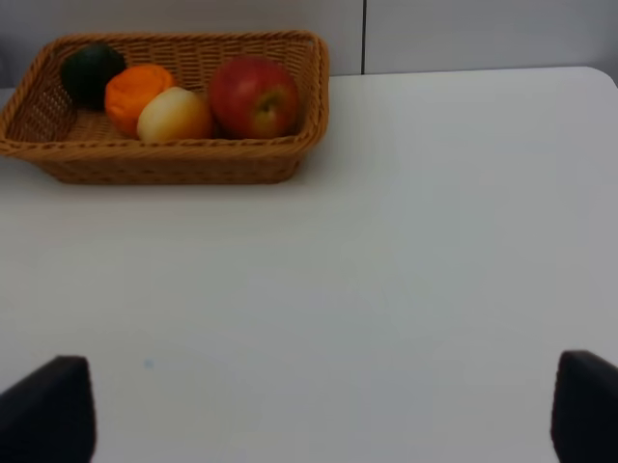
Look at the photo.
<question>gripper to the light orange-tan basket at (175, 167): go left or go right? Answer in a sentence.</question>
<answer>With the gripper as reference, the light orange-tan basket at (175, 167) sits to the left.</answer>
